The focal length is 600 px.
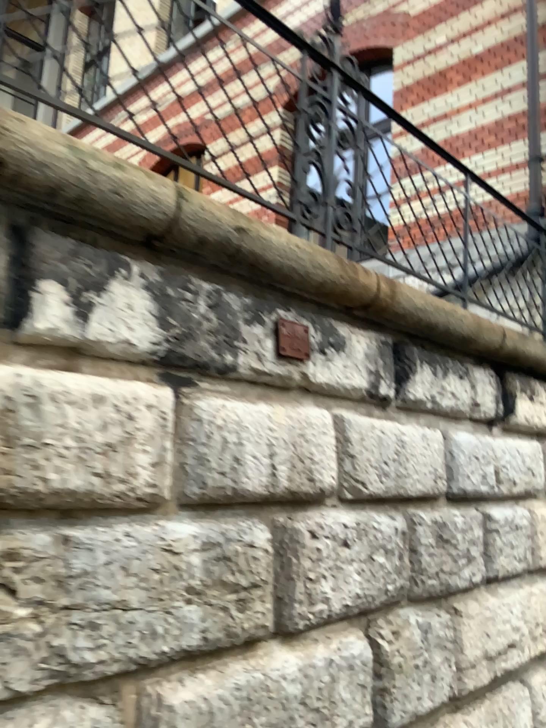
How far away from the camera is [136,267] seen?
6.31 ft

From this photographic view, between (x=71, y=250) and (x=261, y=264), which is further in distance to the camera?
(x=261, y=264)

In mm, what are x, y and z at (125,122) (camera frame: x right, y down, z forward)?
(-504, -803, 2066)

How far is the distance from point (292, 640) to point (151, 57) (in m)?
2.18

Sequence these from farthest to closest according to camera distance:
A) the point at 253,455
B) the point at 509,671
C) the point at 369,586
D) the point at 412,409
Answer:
the point at 509,671 → the point at 412,409 → the point at 369,586 → the point at 253,455

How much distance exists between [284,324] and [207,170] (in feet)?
2.18

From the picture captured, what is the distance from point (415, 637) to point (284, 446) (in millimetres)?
1145

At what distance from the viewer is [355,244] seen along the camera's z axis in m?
3.01

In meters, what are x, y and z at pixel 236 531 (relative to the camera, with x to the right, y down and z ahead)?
(-0.12, 0.59, 2.01)

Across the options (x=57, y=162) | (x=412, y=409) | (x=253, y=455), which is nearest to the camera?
(x=57, y=162)

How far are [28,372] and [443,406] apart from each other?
2333 millimetres

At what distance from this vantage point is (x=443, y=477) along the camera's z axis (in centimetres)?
314

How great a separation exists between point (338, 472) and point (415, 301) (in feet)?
3.32

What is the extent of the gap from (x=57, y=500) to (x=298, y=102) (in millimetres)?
2031

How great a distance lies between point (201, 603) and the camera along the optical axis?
1.87 m

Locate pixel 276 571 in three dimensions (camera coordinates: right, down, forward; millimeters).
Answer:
(14, 784, 2191)

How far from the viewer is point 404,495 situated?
2.84 meters

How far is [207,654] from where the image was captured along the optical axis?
1915 millimetres

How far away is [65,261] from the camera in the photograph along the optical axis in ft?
5.70

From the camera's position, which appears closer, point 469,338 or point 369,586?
point 369,586

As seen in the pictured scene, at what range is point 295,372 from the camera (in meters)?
2.41

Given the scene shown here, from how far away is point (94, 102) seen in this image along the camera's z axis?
6.46 feet

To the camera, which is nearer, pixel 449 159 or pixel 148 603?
pixel 148 603
